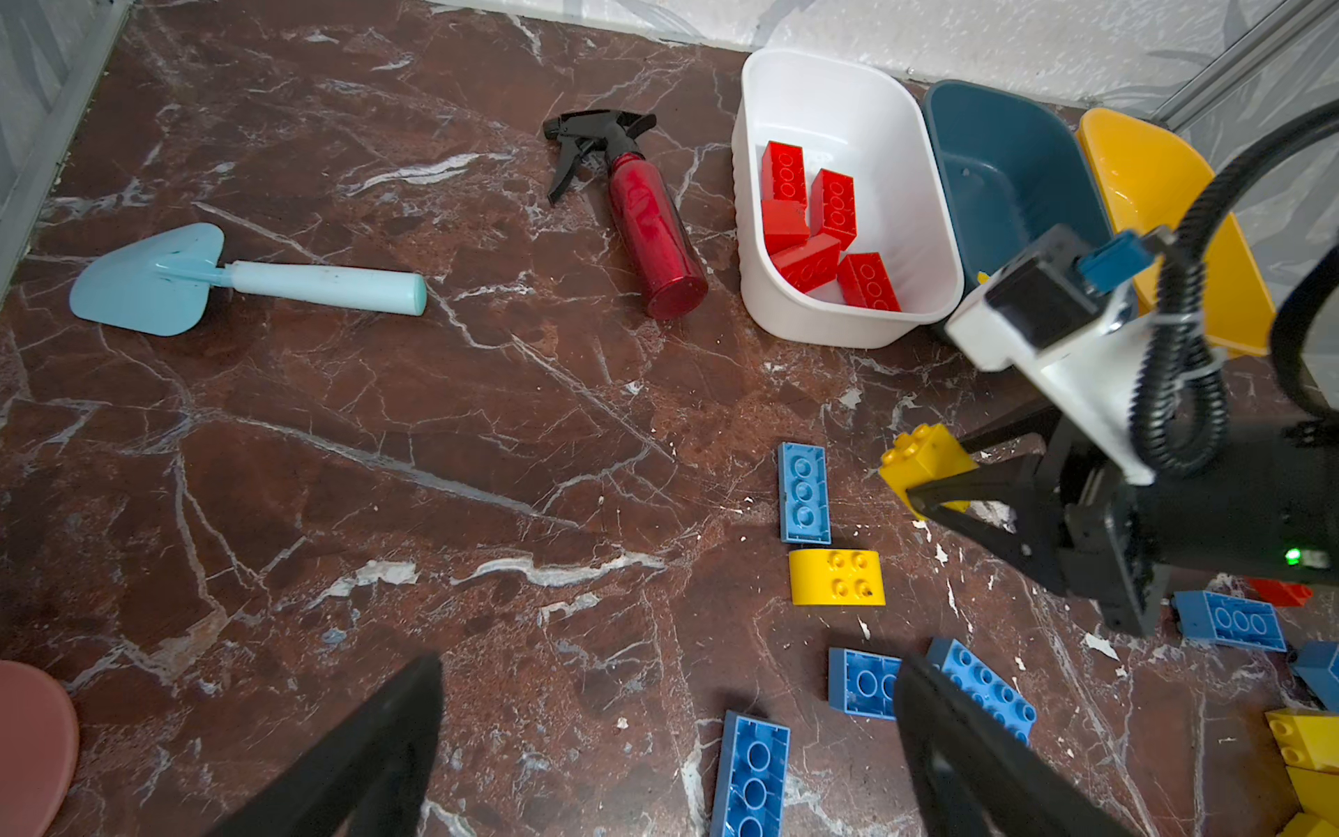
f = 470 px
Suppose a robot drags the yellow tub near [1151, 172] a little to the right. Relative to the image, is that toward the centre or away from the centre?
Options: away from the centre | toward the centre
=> away from the centre
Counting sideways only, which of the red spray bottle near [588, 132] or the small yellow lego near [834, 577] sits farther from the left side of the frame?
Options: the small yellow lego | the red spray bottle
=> the small yellow lego
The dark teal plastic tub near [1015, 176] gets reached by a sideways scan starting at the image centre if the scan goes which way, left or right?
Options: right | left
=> right
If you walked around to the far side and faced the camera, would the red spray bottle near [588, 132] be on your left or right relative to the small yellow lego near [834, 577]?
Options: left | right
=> right
